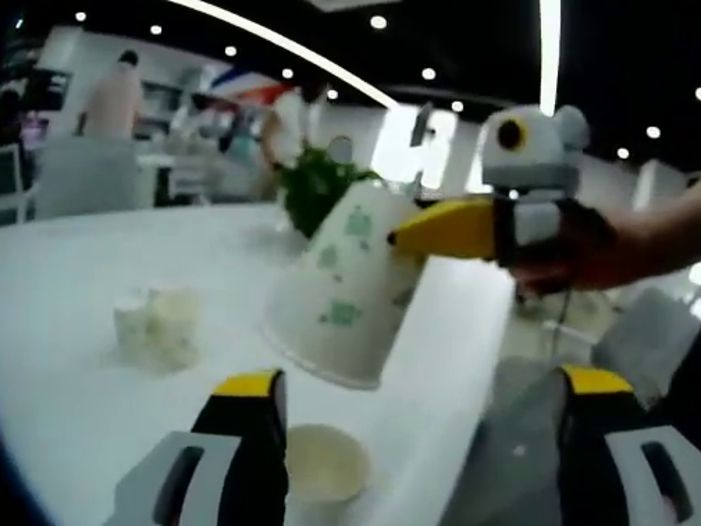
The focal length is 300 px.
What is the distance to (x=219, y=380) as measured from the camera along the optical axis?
0.34m

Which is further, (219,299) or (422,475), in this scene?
(219,299)

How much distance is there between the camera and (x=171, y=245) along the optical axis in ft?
2.32

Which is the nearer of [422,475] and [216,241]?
[422,475]

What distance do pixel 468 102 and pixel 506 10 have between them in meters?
2.85

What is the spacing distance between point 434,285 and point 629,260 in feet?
2.20

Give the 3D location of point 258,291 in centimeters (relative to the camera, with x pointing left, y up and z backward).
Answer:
(19.6, -6.0, -60.1)

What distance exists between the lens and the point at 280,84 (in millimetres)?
5167

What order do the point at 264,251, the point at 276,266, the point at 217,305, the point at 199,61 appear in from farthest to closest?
1. the point at 199,61
2. the point at 264,251
3. the point at 276,266
4. the point at 217,305

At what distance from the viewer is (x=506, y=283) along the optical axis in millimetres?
1002

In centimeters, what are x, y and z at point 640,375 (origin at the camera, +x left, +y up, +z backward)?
(-103.6, -45.8, -64.3)

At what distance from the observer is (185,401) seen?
0.961 ft

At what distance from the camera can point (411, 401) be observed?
378 mm

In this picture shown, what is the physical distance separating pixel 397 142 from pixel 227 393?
6.18 meters

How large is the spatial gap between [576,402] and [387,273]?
8.8 centimetres

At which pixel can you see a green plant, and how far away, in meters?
(320, 182), 0.765 meters

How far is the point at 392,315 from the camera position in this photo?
127mm

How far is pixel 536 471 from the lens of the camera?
191 millimetres

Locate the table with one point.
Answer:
(63, 306)
